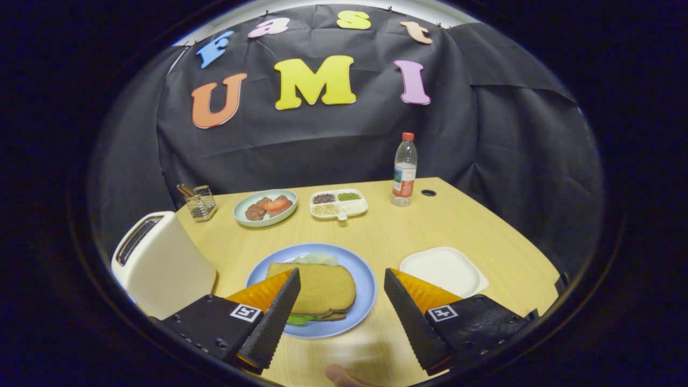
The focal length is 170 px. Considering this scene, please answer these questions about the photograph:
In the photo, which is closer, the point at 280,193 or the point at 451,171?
the point at 280,193

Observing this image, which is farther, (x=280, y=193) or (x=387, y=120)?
(x=387, y=120)

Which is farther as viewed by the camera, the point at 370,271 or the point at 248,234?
the point at 248,234

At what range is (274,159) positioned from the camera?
2.316 ft

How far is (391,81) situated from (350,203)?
694 mm

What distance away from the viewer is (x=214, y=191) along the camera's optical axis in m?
0.678

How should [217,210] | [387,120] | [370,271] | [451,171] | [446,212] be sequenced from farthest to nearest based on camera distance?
[451,171] > [387,120] > [217,210] > [446,212] > [370,271]

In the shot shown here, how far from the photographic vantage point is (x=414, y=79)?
61.0 centimetres

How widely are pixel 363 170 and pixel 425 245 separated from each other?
55.3cm

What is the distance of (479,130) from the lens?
0.688 meters

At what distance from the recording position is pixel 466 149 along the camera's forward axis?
2.522 feet

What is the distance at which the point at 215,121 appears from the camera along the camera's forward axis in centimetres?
54.7

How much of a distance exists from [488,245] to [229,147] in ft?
3.337

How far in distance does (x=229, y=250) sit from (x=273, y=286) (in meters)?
0.309

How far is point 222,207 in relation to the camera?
1.676ft

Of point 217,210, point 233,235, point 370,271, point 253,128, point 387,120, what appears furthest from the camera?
point 387,120

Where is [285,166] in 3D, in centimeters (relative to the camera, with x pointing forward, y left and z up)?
(73.0, 28.6, 16.1)

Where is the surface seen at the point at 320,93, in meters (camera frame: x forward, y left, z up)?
(0.625, 0.128, 0.526)

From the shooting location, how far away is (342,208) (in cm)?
47.1

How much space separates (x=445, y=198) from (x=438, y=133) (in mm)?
483

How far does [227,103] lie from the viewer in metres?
0.528

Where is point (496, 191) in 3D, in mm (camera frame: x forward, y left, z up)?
(663, -781, 36)

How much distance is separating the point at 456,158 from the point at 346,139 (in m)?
0.617
